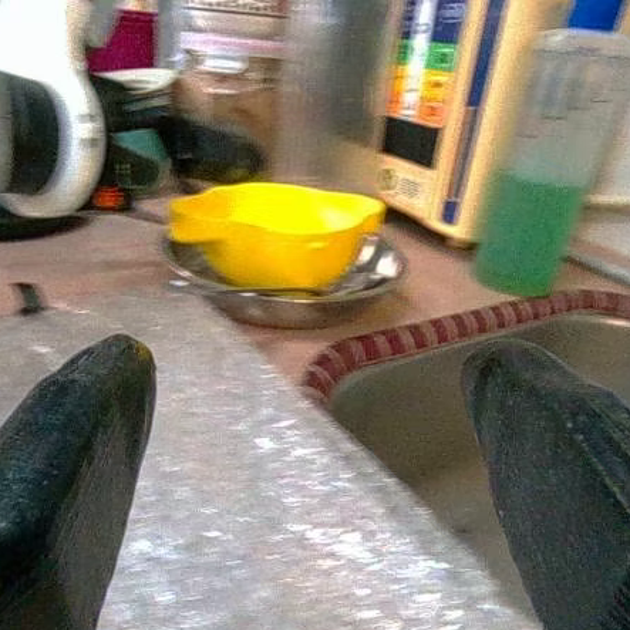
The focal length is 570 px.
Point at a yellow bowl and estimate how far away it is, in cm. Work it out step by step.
Location: (263, 233)
Edges: (172, 232), (362, 237)
Size in pixels = √((362 - 172)² + (237 - 232)²) = 190 px
Physical size ≈ 11.5 cm
Distance from the camera = focal length · physical size / size in pixels = 570 · 11.5 / 190 = 34.5 cm
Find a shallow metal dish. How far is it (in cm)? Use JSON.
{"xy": [295, 312], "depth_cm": 32.5}
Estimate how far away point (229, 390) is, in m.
0.247
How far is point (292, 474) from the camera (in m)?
0.203
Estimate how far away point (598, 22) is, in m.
0.340
